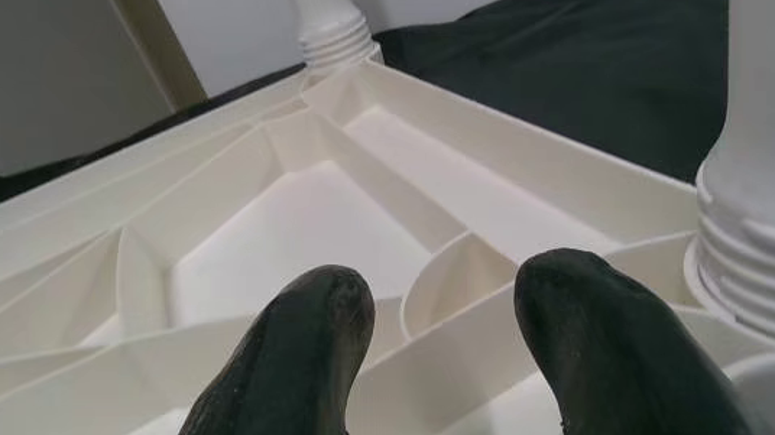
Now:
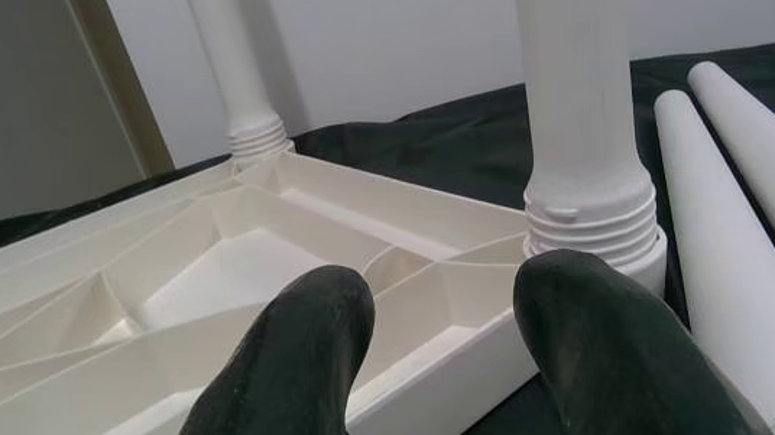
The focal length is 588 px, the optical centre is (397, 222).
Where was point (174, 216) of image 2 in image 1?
[219, 149]
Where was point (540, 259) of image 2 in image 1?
on the gripper
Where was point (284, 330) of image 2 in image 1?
on the gripper
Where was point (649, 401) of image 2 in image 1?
on the gripper
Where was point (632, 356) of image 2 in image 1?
on the gripper
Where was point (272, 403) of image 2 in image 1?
on the gripper
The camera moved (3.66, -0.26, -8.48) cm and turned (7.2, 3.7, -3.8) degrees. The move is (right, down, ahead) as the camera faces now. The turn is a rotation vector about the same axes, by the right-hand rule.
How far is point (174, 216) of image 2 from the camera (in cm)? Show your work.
In image 1: (219, 149)
Lens distortion: small
Corrected for the turn = (219, 149) rotated by (-7.2, -3.7, 3.8) degrees = (181, 209)
Disparity in x = 181 - 174 = 7 px, too small to triangulate
Depth by eye ≈ 39.7 cm
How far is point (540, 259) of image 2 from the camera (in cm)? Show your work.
In image 1: it moves with the camera, so can't triangulate
Depth by eye ≈ 10.0 cm
